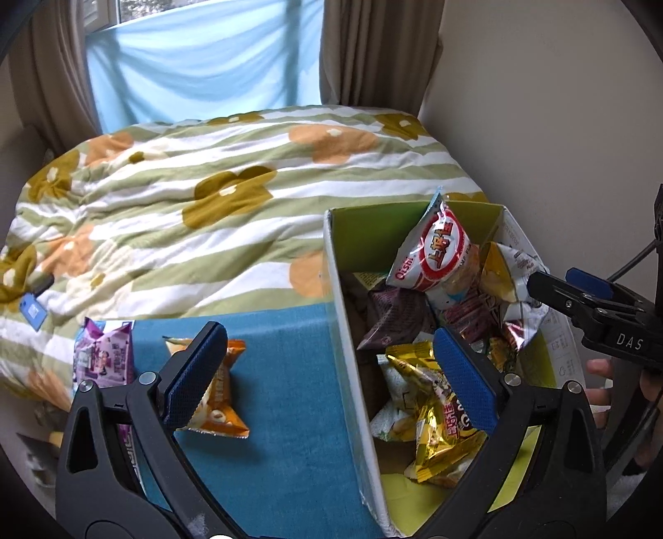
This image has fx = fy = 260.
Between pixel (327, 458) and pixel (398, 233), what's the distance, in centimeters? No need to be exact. about 26 centimeters
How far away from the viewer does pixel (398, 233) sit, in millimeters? about 269 millimeters
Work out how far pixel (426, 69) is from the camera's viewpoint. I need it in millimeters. about 919 millimeters
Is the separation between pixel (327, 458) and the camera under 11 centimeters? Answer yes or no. no
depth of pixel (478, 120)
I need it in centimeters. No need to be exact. about 78 centimeters
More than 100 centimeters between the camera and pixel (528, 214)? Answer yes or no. no
